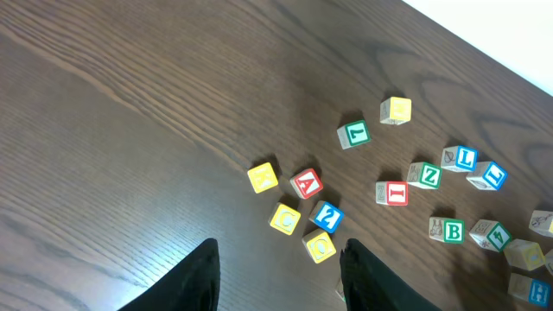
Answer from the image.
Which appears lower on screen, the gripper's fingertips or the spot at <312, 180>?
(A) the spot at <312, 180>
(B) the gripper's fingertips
(B)
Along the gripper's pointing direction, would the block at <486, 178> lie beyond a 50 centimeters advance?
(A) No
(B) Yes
(A)
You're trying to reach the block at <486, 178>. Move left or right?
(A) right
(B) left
(A)
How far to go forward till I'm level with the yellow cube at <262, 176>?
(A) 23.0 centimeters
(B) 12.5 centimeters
(A)
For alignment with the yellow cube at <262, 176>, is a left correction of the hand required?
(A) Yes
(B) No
(A)
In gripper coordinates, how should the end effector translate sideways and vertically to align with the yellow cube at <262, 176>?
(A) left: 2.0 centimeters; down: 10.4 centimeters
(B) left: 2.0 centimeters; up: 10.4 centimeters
(A)
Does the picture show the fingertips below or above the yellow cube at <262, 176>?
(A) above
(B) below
(B)
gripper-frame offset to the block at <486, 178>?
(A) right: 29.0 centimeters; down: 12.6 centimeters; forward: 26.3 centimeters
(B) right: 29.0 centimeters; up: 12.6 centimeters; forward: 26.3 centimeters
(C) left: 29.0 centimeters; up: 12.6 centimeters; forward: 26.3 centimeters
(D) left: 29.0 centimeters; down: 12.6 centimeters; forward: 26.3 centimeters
(A)
